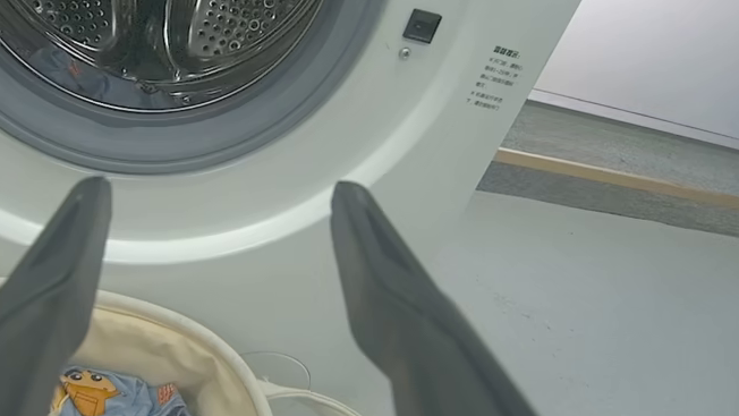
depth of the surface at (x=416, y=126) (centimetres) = 43.8
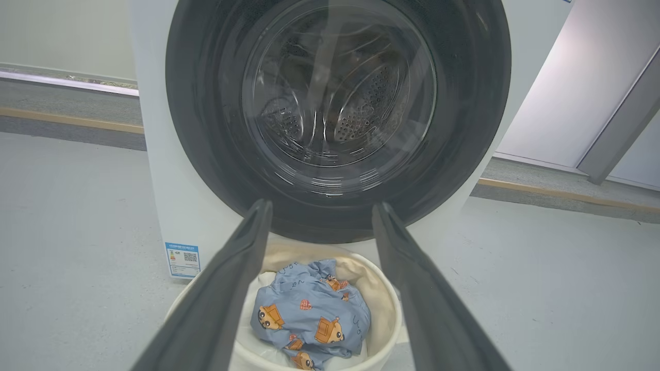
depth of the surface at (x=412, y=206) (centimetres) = 45.5
